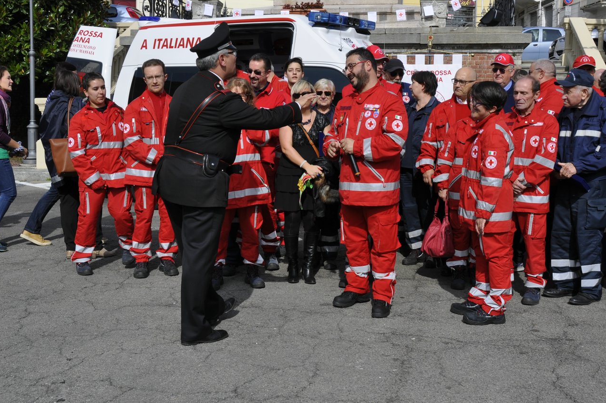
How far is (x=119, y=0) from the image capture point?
114ft

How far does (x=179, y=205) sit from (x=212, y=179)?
329mm

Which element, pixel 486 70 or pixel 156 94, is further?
pixel 486 70

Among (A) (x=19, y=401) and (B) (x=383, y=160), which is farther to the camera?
(B) (x=383, y=160)

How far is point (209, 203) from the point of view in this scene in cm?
459

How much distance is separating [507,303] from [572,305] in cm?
53

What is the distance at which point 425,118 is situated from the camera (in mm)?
7055

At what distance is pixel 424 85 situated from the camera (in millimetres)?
7029

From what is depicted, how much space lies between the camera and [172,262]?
6688 mm

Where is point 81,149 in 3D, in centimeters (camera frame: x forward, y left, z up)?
(667, 215, 50)

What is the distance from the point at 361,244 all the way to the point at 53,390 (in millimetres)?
2561

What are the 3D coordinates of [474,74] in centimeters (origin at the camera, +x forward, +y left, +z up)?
(659, -167, 124)

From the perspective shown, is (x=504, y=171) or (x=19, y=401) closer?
(x=19, y=401)

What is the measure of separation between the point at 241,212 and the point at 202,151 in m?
1.71

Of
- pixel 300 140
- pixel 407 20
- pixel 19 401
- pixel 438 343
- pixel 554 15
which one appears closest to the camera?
pixel 19 401

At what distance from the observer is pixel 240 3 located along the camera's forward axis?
3656 cm

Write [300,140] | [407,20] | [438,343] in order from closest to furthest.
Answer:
[438,343], [300,140], [407,20]

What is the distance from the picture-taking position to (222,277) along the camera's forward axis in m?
6.37

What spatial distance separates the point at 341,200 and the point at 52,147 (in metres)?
3.44

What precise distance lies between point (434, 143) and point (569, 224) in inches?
57.8

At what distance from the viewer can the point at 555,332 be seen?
16.3 ft

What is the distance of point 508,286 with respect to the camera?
5.12 meters

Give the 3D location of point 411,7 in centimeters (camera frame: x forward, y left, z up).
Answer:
(2236, -359, 639)
